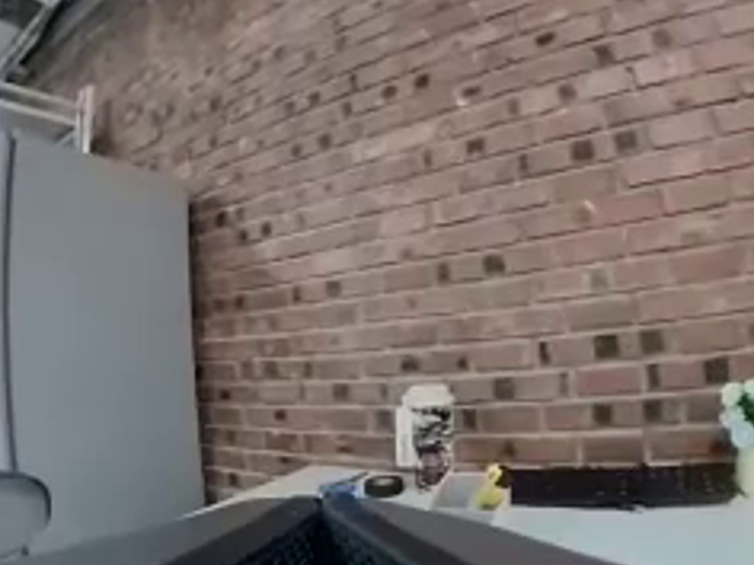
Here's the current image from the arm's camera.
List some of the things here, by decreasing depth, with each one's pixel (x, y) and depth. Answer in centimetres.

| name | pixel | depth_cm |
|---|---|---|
| white can | [426, 413] | 77.2 |
| black keyboard | [714, 480] | 55.4 |

